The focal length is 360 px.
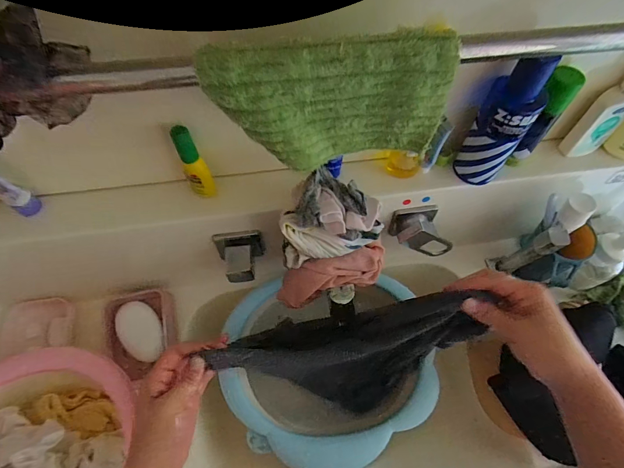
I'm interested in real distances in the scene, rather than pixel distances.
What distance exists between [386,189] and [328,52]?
0.270 metres

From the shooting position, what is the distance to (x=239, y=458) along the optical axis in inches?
20.34

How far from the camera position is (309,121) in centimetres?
27.4

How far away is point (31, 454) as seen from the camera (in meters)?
0.359

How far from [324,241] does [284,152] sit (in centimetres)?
13.2

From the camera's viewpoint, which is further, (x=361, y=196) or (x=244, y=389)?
(x=244, y=389)

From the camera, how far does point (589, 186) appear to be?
0.585 metres

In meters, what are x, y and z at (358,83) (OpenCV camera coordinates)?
(0.034, -0.107, 0.251)

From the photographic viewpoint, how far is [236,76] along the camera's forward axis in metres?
0.234

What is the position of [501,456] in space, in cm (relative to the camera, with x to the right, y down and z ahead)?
(26.2, 30.7, 47.9)

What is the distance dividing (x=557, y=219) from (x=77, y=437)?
0.647m

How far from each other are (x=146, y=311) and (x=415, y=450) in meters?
0.436

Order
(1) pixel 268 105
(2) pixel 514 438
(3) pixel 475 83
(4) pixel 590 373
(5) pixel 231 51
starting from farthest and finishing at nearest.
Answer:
(2) pixel 514 438, (3) pixel 475 83, (4) pixel 590 373, (1) pixel 268 105, (5) pixel 231 51

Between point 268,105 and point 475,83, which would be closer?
point 268,105

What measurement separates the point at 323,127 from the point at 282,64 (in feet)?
0.213

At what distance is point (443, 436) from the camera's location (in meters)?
0.525

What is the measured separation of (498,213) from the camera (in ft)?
1.910

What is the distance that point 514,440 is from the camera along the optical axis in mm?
485

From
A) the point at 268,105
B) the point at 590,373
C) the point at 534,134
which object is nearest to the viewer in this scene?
the point at 268,105

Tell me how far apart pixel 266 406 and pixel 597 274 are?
0.534 metres

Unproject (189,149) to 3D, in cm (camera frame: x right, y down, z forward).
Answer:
(-12.8, -8.9, 38.1)

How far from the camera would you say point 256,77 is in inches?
9.29

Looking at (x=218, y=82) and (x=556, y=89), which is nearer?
(x=218, y=82)
